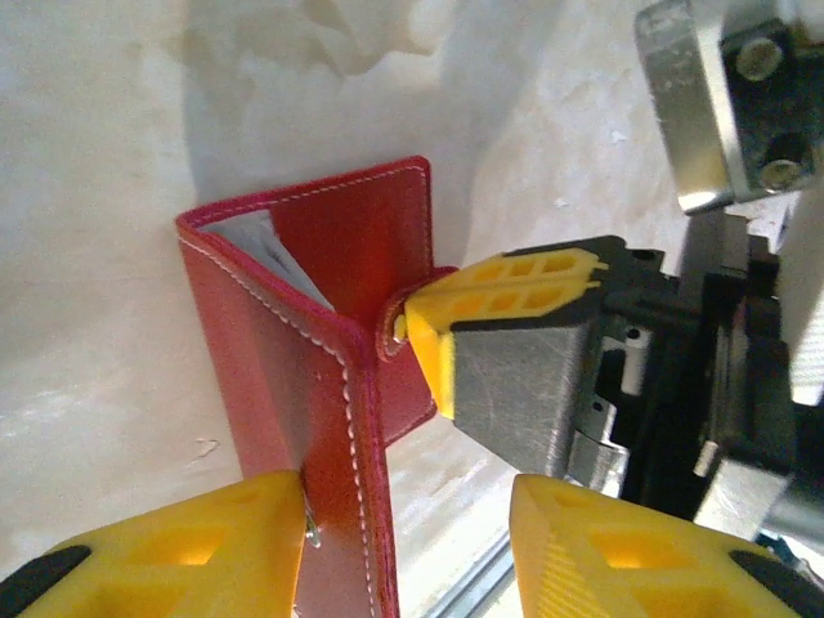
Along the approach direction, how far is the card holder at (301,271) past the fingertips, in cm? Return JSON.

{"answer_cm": 6}

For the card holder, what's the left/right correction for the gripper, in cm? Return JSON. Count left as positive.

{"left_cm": 3}

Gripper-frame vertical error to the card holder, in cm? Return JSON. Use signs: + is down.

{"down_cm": -2}

